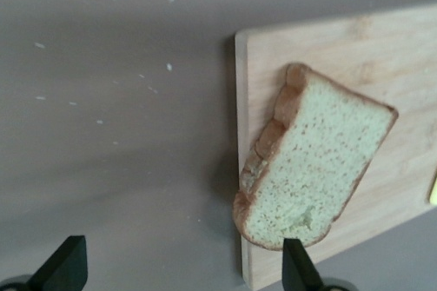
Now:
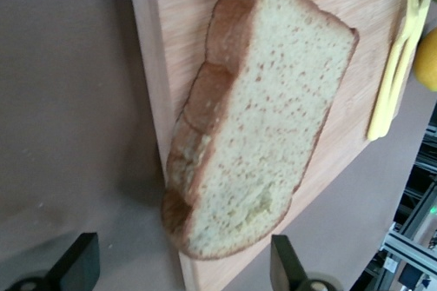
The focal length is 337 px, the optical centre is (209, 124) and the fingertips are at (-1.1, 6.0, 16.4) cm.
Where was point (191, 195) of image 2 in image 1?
[250, 194]
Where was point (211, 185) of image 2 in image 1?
[264, 192]
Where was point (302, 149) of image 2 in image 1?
[341, 188]
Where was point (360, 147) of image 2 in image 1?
[420, 208]
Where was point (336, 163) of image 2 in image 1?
[389, 215]
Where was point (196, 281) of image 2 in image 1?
[250, 268]
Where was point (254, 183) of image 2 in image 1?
[298, 202]
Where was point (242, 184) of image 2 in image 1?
[287, 199]
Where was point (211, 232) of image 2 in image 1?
[261, 225]
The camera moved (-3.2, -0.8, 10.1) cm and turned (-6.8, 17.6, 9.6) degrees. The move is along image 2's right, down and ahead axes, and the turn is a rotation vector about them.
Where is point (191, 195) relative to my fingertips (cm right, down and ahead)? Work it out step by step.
Same point in image 1: (250, 194)
Lens distortion: small
Corrected for the turn = (250, 194) rotated by (6.8, -17.6, -9.6) degrees = (154, 154)
Disparity in y = 154 - 195 = -41 px
Pixels from centre = 154 - 124 = 30 px
Depth = (focal length * move down - pixels from centre * move ahead) / disparity = (337 * (-0.8) - 30 * 10.1) / (-41) = (-269.6 - 303) / (-41) = -572.6 / (-41) = 14.0 cm
Right of the camera = (x - centre x) * depth / focal length = (191 - 209) * 14.0 / 337 = -0.7 cm
Down from the camera = (y - centre y) * depth / focal length = (195 - 124) * 14.0 / 337 = 2.9 cm
Offset = (right, down, depth) - fingertips = (-0.7, 2.9, 14.0) - (-1.1, 6.0, 16.4) = (0.4, -3.1, -2.4) cm
Would closing now pinch that exact spot? no
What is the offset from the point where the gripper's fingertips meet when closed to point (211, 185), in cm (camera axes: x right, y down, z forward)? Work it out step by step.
Same point in image 1: (264, 192)
Lens distortion: small
Corrected for the turn = (264, 192) rotated by (6.8, -17.6, -9.6) degrees = (167, 149)
Disparity in x = 167 - 211 = -44 px
Pixels from centre = 167 - 209 = -42 px
Depth = (focal length * move right - pixels from centre * move ahead) / disparity = (337 * (-3.2) - (-42) * 10.1) / (-44) = (-1078.4 - (-424.2)) / (-44) = -654.2 / (-44) = 14.9 cm
Right of the camera = (x - centre x) * depth / focal length = (211 - 209) * 14.9 / 337 = 0.1 cm
Down from the camera = (y - centre y) * depth / focal length = (185 - 124) * 14.9 / 337 = 2.7 cm
Offset = (right, down, depth) - fingertips = (0.1, 2.7, 14.9) - (-1.1, 6.0, 16.4) = (1.2, -3.3, -1.5) cm
Would closing now pinch that exact spot? no
